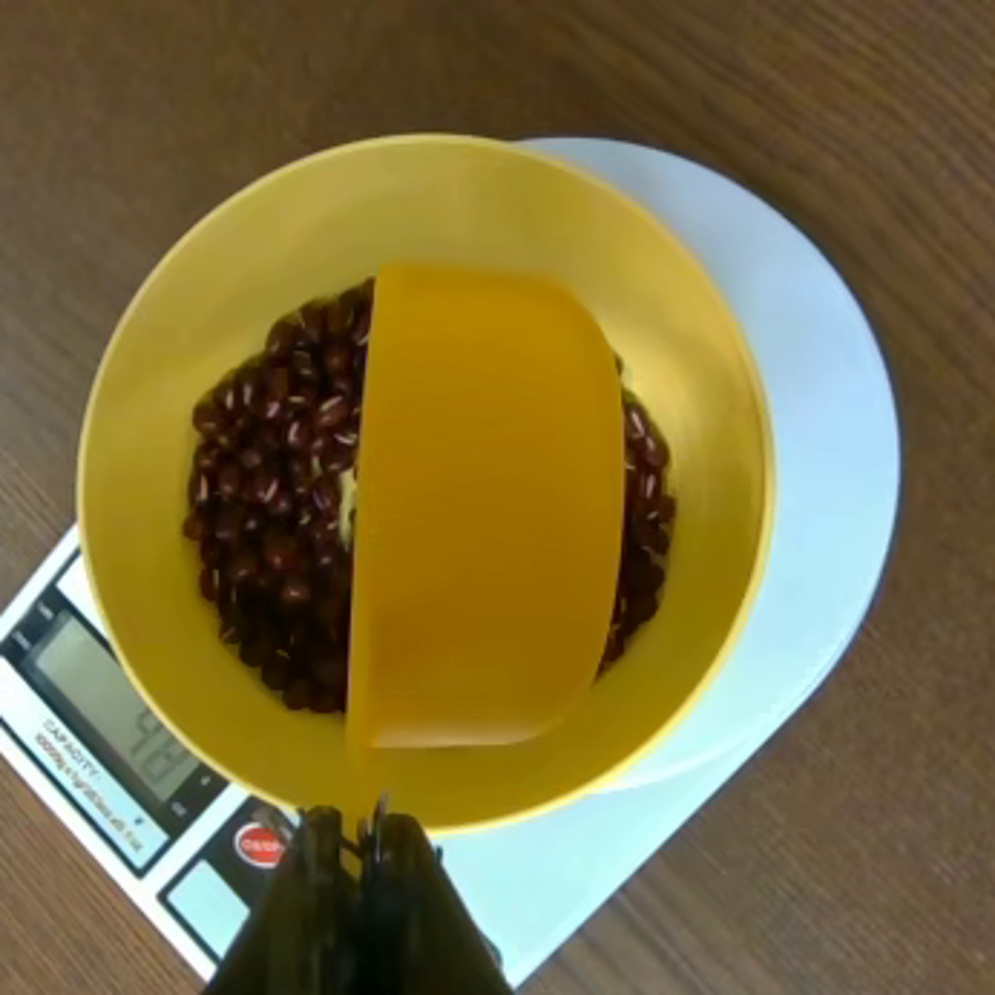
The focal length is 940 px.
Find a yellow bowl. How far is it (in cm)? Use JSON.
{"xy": [395, 199], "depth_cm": 17.5}
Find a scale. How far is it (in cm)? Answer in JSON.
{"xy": [153, 809], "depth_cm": 23.1}
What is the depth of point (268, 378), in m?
0.195
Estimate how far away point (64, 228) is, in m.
0.266
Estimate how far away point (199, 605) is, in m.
0.185
